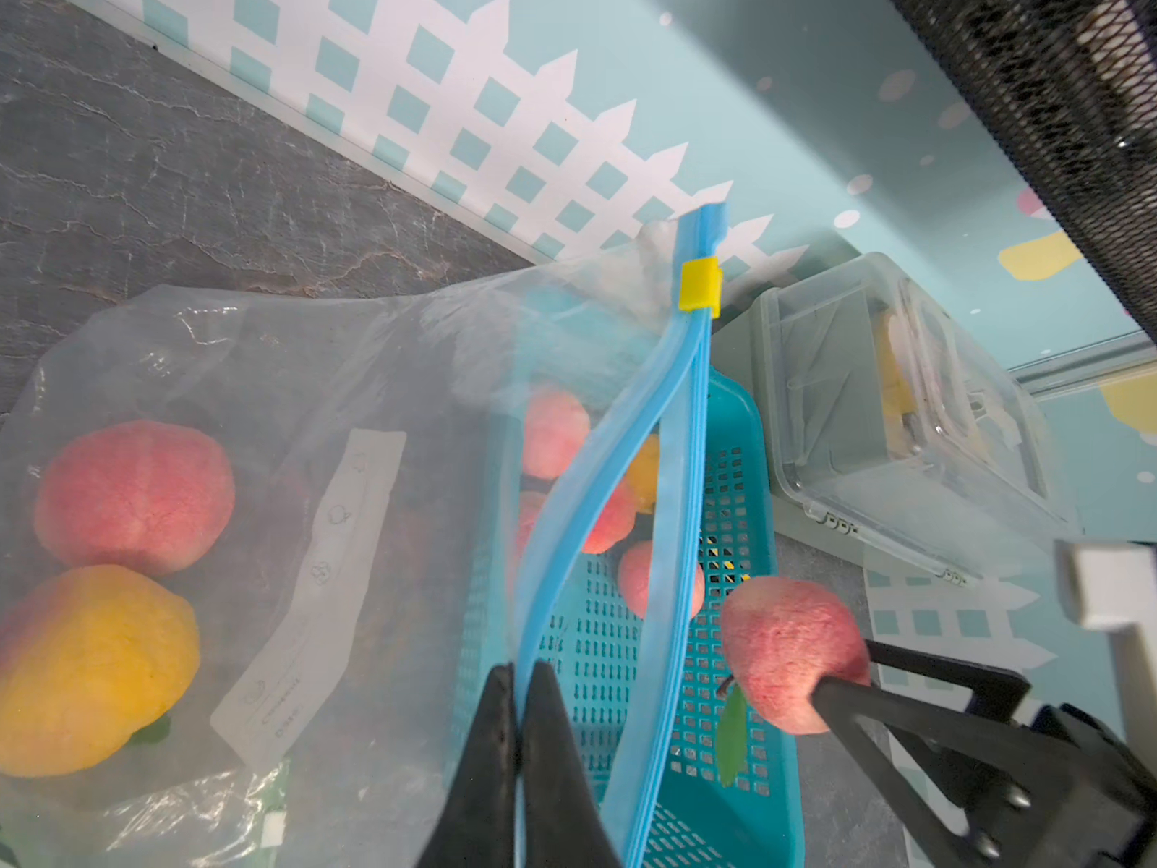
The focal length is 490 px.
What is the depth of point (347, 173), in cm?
41.3
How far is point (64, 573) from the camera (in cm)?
24.1
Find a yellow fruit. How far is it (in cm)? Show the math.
Pixel: (86, 661)
Edge pixels: (14, 606), (129, 736)
Size in pixels = √((129 - 14)² + (736 - 606)²) = 174 px
Physical size ≈ 7.8 cm
Depth = focal length · physical size / size in pixels = 490 · 7.8 / 174 = 22.0 cm
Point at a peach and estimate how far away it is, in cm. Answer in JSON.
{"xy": [134, 504], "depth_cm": 24.9}
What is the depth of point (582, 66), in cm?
37.6
